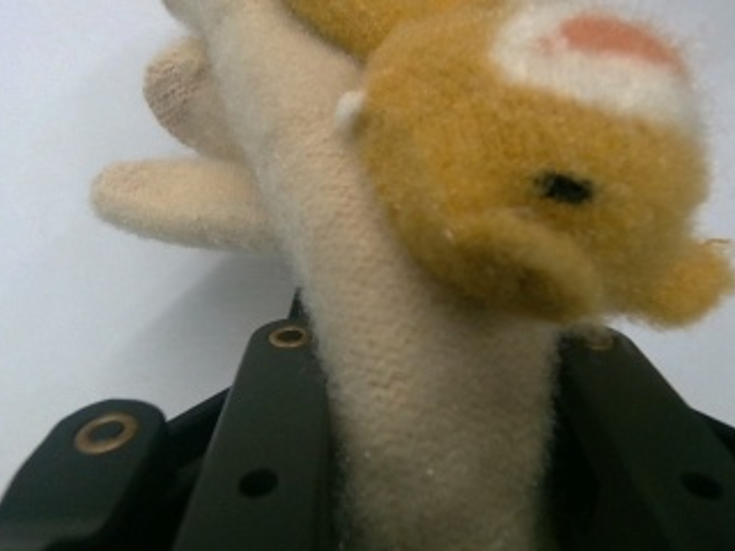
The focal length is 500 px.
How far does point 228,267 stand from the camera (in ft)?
0.52

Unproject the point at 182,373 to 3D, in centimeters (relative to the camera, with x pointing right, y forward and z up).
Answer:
(-5.5, 14.8, -2.9)

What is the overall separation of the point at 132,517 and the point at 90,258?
0.13 m

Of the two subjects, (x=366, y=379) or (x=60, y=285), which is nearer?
(x=366, y=379)

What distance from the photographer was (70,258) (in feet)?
0.52

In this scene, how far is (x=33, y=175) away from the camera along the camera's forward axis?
169 mm

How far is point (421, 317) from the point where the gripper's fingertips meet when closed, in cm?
4.7

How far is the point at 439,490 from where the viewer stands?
6.5 centimetres

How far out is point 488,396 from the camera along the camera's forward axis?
6.6 cm

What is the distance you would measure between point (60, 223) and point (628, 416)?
0.17m

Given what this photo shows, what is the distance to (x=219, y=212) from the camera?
93 mm

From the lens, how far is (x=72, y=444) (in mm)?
61

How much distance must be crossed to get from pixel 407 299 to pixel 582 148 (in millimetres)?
28

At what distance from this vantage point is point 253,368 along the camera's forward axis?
0.244 ft

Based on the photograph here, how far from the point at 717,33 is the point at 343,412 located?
8.58 inches

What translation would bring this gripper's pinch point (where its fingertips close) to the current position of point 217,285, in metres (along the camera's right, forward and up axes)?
(-0.060, 0.045, 0.003)

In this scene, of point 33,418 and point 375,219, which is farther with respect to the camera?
point 33,418

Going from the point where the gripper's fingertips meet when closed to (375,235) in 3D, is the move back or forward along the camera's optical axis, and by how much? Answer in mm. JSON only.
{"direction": "back", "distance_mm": 44}

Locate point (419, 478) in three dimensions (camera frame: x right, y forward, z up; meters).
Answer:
(0.007, 0.064, -0.026)

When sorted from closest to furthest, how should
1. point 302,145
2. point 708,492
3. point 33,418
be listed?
point 708,492
point 302,145
point 33,418

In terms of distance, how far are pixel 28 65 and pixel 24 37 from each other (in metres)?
0.01

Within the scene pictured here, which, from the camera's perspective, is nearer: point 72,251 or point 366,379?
point 366,379

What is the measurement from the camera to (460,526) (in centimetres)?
6.6

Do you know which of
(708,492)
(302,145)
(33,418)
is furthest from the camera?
(33,418)

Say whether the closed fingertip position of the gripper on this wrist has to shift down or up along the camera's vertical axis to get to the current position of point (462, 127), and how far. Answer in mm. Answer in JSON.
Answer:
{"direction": "up", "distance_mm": 24}

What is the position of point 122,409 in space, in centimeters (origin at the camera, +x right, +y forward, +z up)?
(-3.3, 6.7, -1.8)
